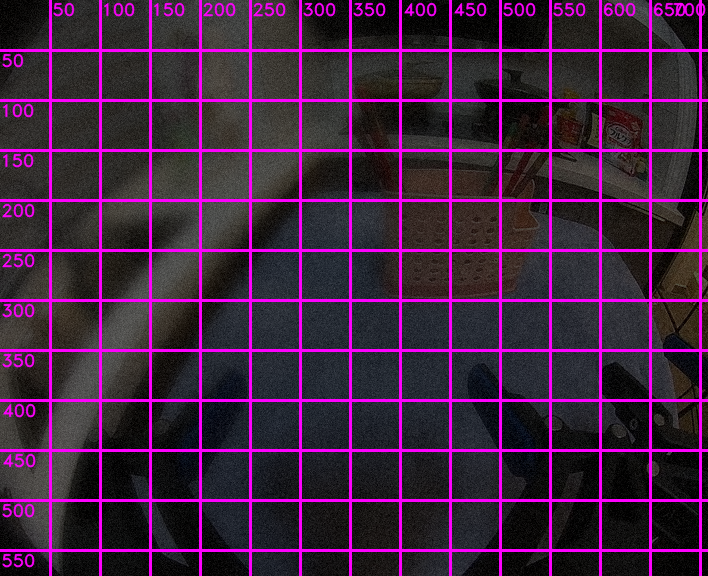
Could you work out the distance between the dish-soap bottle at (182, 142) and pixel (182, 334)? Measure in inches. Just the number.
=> 29.6
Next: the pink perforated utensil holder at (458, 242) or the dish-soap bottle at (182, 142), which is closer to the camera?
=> pink perforated utensil holder
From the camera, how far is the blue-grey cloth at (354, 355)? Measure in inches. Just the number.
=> 11.3
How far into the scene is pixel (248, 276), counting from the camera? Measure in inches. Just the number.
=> 15.6
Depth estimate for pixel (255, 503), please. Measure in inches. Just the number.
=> 7.0
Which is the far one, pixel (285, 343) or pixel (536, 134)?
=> pixel (285, 343)
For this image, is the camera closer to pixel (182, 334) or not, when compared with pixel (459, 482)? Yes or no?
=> no
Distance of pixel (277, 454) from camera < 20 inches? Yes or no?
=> yes
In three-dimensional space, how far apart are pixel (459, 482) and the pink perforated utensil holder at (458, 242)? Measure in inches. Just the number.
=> 9.4
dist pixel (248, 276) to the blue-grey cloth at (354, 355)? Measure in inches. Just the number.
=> 8.4
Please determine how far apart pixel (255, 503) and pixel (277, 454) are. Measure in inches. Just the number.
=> 2.2
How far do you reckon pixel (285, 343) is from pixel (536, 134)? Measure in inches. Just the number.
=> 13.5
